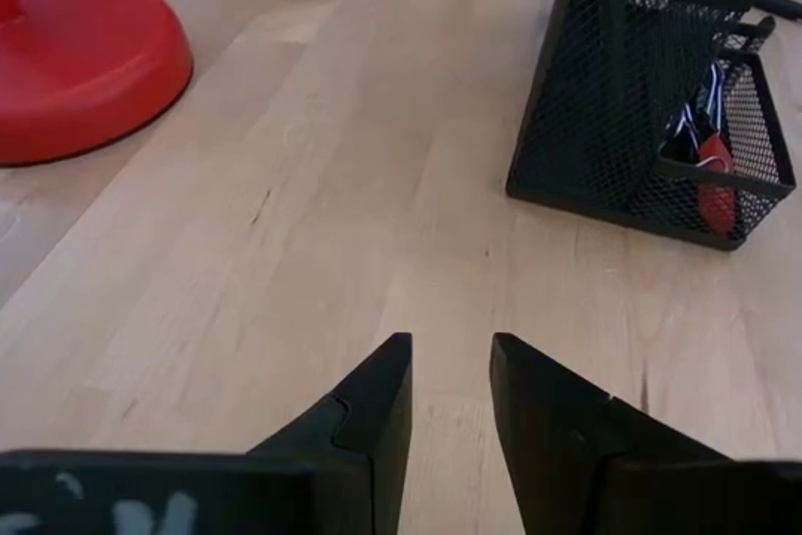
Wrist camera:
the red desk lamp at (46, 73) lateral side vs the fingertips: left
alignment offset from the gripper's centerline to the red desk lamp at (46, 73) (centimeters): 17.7 left / 6.7 up
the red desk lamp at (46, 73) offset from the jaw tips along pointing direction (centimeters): 15.1
